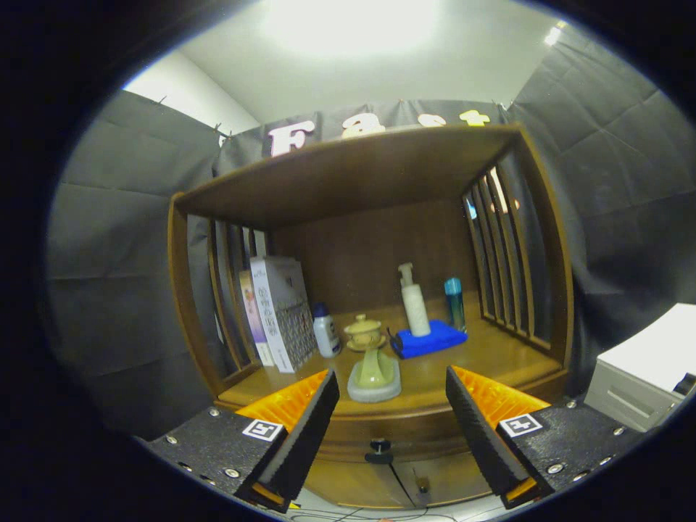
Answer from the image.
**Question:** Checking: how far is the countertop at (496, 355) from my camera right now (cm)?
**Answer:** About 30.5 centimetres

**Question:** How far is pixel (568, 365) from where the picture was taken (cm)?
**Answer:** About 17.6 centimetres

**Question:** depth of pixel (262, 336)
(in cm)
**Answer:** About 45.5 centimetres

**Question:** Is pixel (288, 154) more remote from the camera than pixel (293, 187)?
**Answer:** No

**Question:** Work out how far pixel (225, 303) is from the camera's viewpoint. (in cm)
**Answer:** About 41.3 centimetres

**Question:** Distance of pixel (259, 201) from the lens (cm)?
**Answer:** About 41.1 centimetres

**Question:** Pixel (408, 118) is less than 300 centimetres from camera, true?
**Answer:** Yes

